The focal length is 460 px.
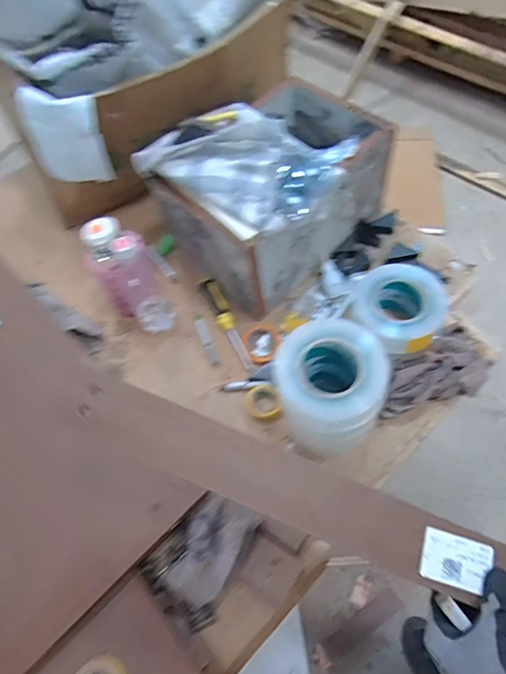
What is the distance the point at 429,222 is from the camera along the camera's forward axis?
5.383ft

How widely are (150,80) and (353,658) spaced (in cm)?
125.8

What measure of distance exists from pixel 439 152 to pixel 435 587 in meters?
1.704

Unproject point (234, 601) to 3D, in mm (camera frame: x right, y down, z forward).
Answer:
(-25, 347, 606)

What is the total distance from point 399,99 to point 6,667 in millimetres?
2149

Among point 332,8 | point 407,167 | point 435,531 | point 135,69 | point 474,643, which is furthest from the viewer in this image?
point 332,8

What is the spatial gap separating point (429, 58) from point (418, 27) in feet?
0.419

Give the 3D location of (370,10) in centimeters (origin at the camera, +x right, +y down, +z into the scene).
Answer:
(43.7, -121.1, 171.4)

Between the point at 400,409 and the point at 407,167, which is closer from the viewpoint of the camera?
the point at 400,409

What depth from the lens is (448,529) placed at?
41.0cm

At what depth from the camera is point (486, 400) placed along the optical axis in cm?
130.5

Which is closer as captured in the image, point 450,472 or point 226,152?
point 226,152

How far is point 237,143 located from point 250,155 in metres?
0.026

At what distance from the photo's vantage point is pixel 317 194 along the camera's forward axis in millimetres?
684

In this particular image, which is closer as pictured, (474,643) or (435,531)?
(474,643)

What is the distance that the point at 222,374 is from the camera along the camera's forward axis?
0.774m

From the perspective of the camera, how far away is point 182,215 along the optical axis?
2.435ft

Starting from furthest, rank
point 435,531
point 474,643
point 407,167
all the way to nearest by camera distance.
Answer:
point 407,167
point 435,531
point 474,643

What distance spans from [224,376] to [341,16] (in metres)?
1.853

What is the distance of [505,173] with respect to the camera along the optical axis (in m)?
1.642

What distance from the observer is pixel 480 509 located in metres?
1.195

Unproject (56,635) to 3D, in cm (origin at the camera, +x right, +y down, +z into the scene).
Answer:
(-24.3, 37.1, 57.4)

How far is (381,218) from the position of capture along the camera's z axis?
87.2 cm
